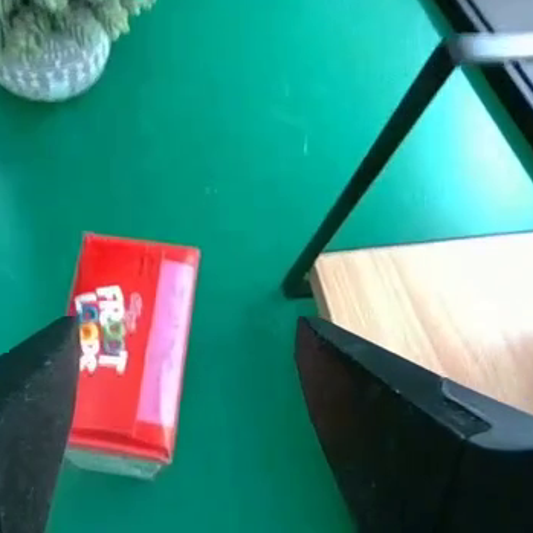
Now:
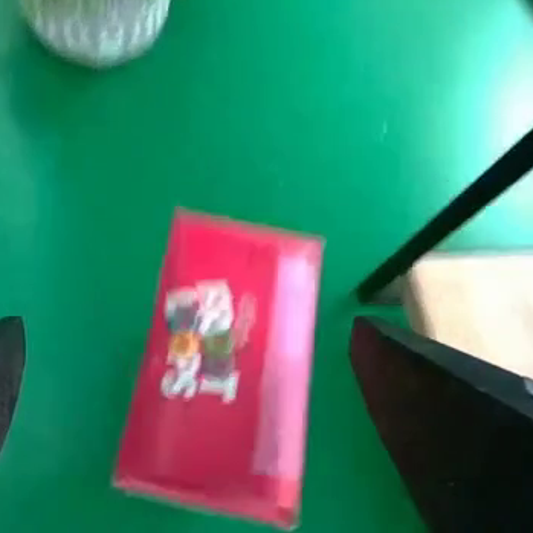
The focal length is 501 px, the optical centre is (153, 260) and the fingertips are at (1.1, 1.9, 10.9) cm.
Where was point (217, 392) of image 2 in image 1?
[111, 367]
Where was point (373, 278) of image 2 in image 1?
[291, 275]
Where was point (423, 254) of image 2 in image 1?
[321, 251]
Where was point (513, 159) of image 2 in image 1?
[372, 159]
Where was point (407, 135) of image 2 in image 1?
[327, 149]
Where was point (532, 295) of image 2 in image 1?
[415, 281]
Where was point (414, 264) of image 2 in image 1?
[315, 261]
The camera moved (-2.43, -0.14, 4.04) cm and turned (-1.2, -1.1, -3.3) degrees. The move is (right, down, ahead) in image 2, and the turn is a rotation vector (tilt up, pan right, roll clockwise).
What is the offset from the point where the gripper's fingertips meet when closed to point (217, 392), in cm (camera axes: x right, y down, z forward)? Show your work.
In image 1: (111, 367)
Lens distortion: small
With the camera's turn undone = (111, 367) rotated by (1.2, 1.1, 3.3) degrees = (115, 354)
Parallax in x = 115 − 217 = -102 px
Pixels from centre = 115 − 153 = -38 px
Depth = (focal length × move right − pixels from centre × move ahead) / parallax = (501 × (-2.43) − (-38) × 4.04) / (-102) = (-1217.43 − (-153.52)) / (-102) = -1063.91 / (-102) = 10.4 cm
Right of the camera = (x − centre x) × depth / focal length = (217 − 153) × 10.4 / 501 = 1.3 cm
Down from the camera = (y − centre y) × depth / focal length = (392 − 260) × 10.4 / 501 = 2.7 cm
From the fingertips = (right, down, depth) − fingertips = (1.3, 2.7, 10.4) − (1.1, 1.9, 10.9) = (0.2, 0.8, -0.5) cm
Is that point where the fingertips would close? yes
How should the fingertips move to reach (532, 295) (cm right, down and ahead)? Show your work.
In image 1: (415, 281)
Lens distortion: small
With the camera's turn undone = (415, 281) rotated by (1.2, 1.1, 3.3) degrees = (426, 286)
Parallax in x = 426 − 532 = -106 px
Pixels from centre = 426 − 153 = 273 px
Depth = (focal length × move right − pixels from centre × move ahead) / parallax = (501 × (-2.43) − 273 × 4.04) / (-106) = (-1217.43 − 1102.92) / (-106) = -2320.35 / (-106) = 21.9 cm
Right of the camera ≈ 16.8 cm
Down from the camera ≈ 1.5 cm
From the fingertips = (right, down, depth) − fingertips = (16.8, 1.5, 21.9) − (1.1, 1.9, 10.9) = (15.7, -0.4, 11.0) cm
Is that point where the fingertips would close? no
